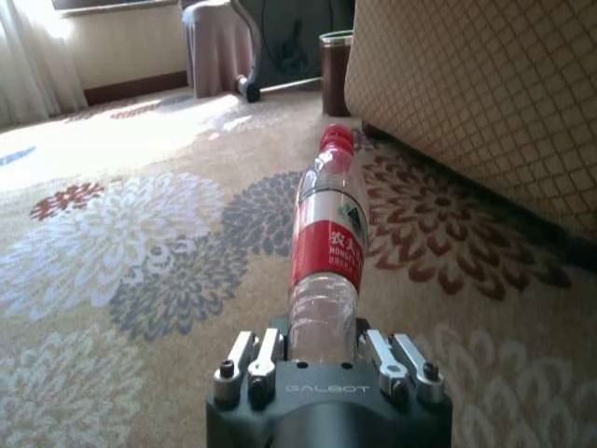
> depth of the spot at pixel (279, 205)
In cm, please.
84
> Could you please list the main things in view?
Bottle, gripper, patterned carpet, quilted furniture, bin, curtain
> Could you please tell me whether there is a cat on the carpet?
No, there is no cat on the carpet.
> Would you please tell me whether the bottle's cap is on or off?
The bottle's cap is on.
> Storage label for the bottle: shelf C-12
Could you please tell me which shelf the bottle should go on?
The bottle should go on shelf C-12.
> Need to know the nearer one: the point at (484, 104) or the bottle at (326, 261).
bottle
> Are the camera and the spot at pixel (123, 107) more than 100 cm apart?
Yes
